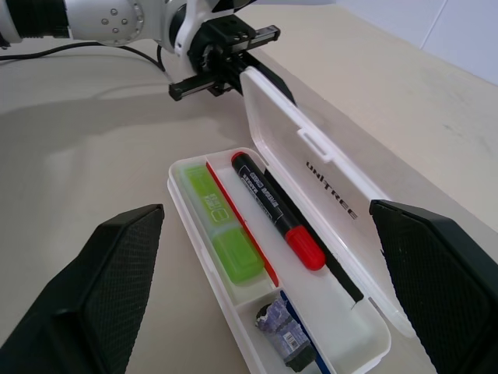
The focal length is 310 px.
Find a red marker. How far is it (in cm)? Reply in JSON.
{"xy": [296, 235], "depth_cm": 23.3}
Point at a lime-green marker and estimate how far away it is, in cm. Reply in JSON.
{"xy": [241, 260], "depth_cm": 21.3}
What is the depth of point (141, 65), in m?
0.404
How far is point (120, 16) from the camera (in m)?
0.265
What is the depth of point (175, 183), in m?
0.254
